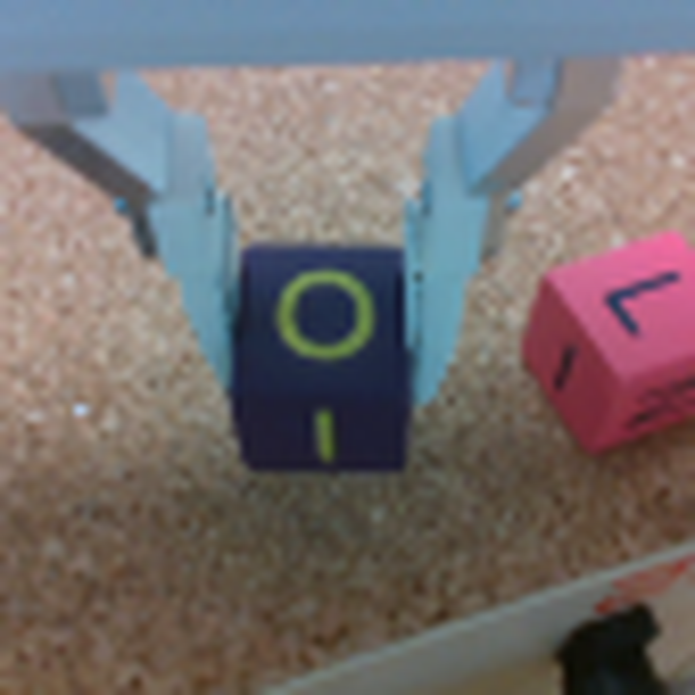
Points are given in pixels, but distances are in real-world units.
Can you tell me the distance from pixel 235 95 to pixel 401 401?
6.15 inches

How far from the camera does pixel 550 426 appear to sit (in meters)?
0.219

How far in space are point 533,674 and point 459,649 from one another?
0.262 ft

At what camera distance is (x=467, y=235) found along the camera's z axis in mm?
153

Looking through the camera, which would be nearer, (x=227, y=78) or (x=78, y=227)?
(x=78, y=227)

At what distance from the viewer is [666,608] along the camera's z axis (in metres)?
0.256

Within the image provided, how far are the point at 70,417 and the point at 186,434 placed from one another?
0.030 metres

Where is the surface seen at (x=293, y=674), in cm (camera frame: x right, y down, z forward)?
(-1.3, 7.0, 18.7)

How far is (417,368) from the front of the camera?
0.597 feet

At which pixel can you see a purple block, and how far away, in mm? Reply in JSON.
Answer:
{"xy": [326, 359], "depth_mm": 175}

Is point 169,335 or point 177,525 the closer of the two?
point 177,525

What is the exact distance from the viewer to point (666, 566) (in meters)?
0.210

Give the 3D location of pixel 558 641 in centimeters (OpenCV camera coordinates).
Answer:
(5.8, 8.4, 25.1)

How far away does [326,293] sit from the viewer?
0.180 m

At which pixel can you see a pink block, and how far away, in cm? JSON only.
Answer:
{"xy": [616, 343], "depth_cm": 19.1}

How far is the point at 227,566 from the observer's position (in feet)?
0.655

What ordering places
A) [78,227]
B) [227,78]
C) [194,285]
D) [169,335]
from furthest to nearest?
[227,78] → [78,227] → [169,335] → [194,285]

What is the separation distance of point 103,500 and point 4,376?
4.6cm

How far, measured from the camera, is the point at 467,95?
0.947ft
